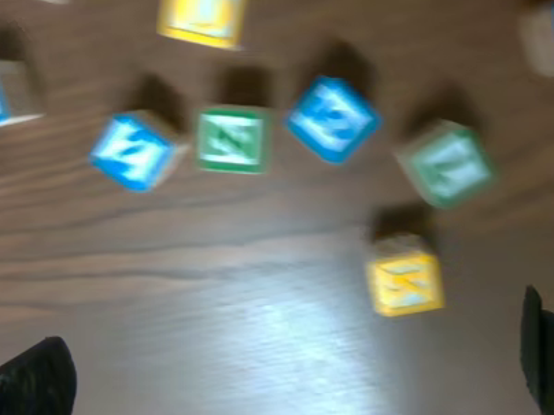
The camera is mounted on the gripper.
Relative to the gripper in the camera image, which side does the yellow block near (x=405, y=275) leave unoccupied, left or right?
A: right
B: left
B

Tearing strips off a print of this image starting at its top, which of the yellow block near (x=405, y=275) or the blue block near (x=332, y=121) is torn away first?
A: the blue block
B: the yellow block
A

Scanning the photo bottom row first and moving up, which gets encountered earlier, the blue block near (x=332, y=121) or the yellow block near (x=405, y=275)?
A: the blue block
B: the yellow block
B

